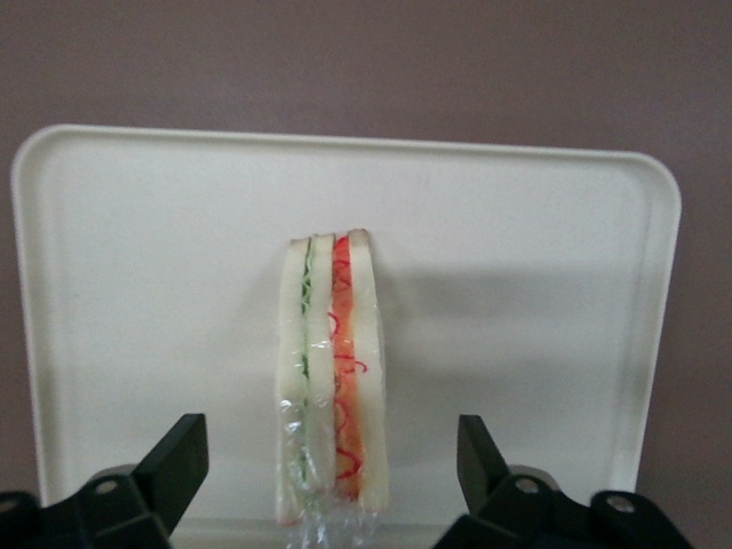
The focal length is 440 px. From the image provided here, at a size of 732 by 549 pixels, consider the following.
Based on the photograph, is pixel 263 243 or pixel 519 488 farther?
pixel 263 243

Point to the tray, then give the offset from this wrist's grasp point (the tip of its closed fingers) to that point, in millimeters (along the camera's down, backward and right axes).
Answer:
[149,287], offset (-48, -100, -119)

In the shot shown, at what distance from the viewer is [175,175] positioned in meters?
0.25

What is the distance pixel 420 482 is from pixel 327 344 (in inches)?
5.63

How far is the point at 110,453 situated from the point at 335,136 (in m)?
0.24

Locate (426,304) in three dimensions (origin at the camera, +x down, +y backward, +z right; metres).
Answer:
(0.015, -0.268, 0.034)

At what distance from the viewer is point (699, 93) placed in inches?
9.85

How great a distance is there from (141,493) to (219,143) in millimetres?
193

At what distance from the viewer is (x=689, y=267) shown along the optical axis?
26.7 centimetres

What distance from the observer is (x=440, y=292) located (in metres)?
0.27

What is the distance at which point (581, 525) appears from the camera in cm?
9.8

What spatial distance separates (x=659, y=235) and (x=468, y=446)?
209 millimetres

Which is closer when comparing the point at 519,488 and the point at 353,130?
the point at 519,488

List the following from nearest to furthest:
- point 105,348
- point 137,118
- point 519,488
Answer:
point 519,488 → point 137,118 → point 105,348

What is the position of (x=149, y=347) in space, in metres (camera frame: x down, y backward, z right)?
(0.041, -0.269, -0.134)

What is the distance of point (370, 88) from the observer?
0.813ft

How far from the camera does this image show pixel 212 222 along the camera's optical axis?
25.7 centimetres

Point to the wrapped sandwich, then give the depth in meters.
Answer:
[331,376], 0.195 meters

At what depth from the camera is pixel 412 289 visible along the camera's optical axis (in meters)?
0.27
